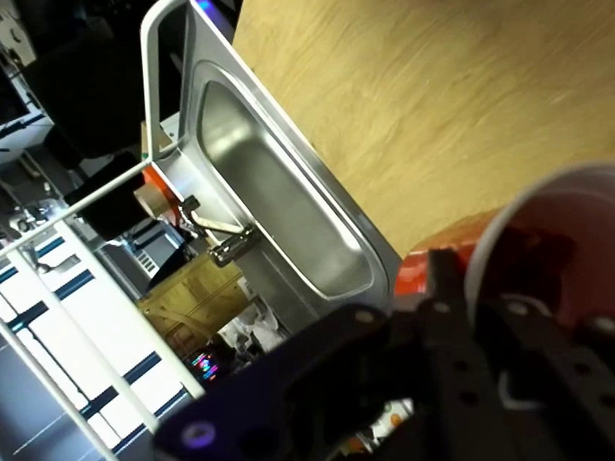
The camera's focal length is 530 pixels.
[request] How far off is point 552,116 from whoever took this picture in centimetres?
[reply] 37.8
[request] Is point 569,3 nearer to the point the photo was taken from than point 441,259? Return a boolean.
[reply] False
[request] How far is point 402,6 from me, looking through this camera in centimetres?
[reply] 42.1
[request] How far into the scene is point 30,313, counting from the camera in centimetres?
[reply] 498.5
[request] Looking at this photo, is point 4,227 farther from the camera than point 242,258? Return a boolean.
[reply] True
